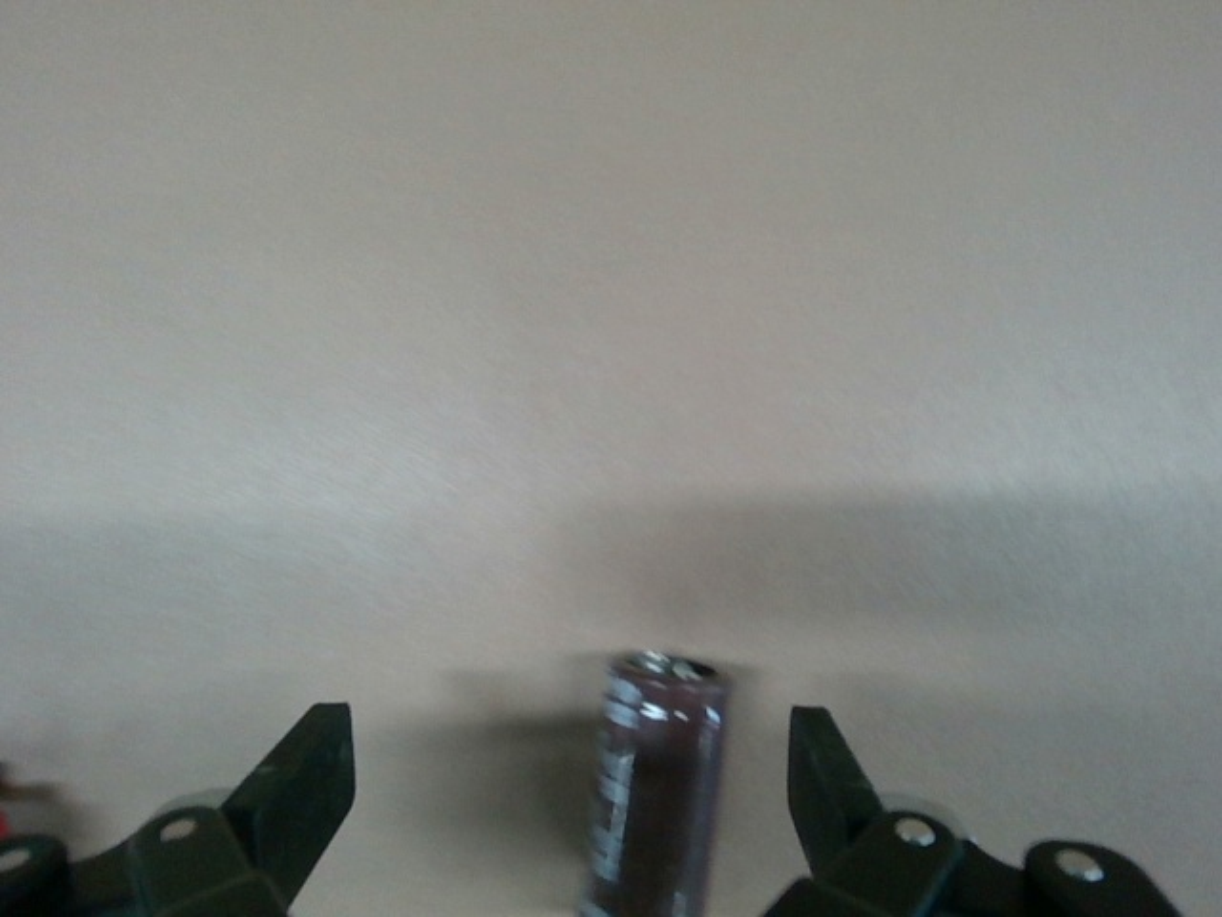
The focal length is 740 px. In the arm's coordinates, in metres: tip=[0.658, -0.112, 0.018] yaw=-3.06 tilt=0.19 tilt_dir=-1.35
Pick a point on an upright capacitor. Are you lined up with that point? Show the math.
Upright capacitor: at (657, 784)
Spot straight below the gripper: (579, 721)
Gap right in the image ≈ 0.019 m
Gap up in the image ≈ -0.008 m
Image right, in the arm's axes = (cos(yaw), sin(yaw)) = (cos(-3.06), sin(-3.06)) = (-0.997, -0.082)
Image up, in the arm's axes = (-sin(yaw), cos(yaw)) = (0.082, -0.997)
Move = gap right × image right + gap up × image up = 0.019 × (-0.997, -0.082) + (-0.008) × (0.082, -0.997) = (-0.020, 0.006) m
Target = tip + move = (0.658, -0.112) + (-0.020, 0.006) = (0.638, -0.106) m
Length of the move = √((-0.020)² + 0.006²) = 0.021 m
Lined up (within 0.02 m)? 0.021 ≥ 0.02, so no
